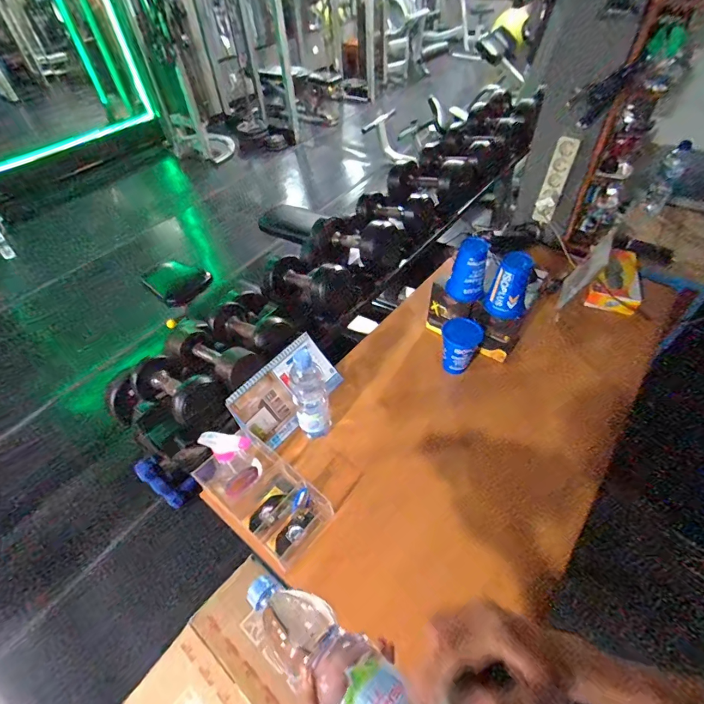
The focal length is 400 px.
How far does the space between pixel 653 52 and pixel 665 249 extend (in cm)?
64.8

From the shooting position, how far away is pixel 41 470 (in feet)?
6.153

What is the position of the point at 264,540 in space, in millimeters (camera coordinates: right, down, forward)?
(-158, 341, 713)

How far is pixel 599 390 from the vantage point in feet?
3.042

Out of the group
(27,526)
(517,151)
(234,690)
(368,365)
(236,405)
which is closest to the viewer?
(234,690)

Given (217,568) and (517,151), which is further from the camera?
(517,151)

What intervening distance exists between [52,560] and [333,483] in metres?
1.548

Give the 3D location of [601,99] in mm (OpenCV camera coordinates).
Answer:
(697, -706, 1105)

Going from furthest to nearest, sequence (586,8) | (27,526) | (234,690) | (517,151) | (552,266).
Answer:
(517,151)
(27,526)
(552,266)
(586,8)
(234,690)

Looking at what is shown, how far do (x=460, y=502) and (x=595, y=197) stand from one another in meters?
1.202

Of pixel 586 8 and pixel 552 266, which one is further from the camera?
pixel 552 266

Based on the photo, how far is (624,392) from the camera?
907 millimetres

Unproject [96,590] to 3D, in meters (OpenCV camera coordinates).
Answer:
(-0.982, 0.917, 1.516)

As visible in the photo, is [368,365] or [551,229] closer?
[368,365]

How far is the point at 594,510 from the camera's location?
0.719 metres

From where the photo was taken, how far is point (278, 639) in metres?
0.385

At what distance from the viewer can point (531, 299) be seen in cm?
111.4

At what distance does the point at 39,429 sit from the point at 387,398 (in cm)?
216.7

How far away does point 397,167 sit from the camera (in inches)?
59.73

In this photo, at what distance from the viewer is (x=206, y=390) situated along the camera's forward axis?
2.654 feet

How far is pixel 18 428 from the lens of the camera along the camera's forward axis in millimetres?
2103

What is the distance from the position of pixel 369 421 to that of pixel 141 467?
1.183 metres

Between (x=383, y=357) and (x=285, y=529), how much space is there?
1.632ft
